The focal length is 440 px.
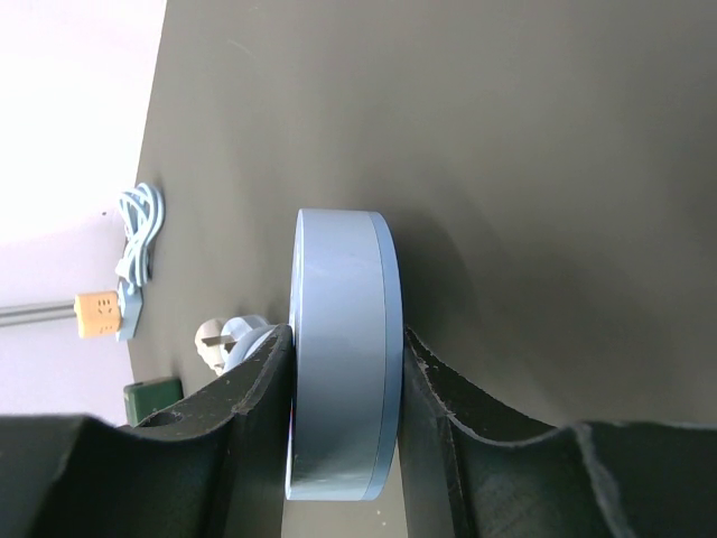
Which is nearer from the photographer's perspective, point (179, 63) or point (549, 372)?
point (549, 372)

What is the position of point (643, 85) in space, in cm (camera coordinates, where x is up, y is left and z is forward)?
(4.5, -6.8, 10.3)

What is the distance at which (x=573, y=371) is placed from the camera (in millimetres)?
124

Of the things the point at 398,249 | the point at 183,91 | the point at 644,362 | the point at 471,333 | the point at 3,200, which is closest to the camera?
the point at 644,362

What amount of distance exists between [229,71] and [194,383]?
320 millimetres

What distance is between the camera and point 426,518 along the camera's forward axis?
8.5 centimetres

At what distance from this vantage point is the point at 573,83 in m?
0.12

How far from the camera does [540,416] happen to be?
134 millimetres

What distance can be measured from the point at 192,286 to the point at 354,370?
365mm

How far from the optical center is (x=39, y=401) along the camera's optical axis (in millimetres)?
820

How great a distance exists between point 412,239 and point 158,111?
0.43 meters

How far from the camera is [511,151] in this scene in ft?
0.44

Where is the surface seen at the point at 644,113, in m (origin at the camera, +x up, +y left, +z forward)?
(0.038, -0.068, 0.104)

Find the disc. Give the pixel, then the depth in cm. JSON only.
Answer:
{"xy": [342, 359], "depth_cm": 11.4}

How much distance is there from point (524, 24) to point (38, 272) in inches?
35.52

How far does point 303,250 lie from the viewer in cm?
12.5

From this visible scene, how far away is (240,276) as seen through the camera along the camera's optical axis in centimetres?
32.9

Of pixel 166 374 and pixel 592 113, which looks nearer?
pixel 592 113
